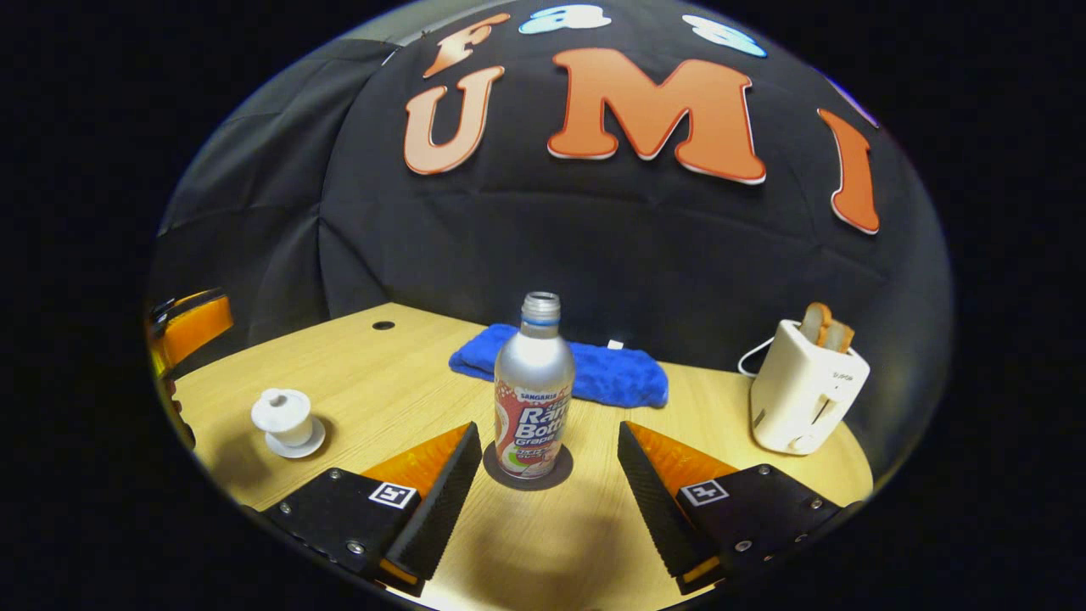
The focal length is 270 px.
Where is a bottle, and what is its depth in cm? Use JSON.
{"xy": [533, 366], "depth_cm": 16.6}
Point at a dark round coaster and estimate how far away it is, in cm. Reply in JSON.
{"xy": [545, 482], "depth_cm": 21.5}
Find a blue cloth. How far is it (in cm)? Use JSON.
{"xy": [620, 378], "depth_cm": 37.7}
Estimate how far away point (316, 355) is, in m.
0.369
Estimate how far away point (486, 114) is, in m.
0.377
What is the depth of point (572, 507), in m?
0.187
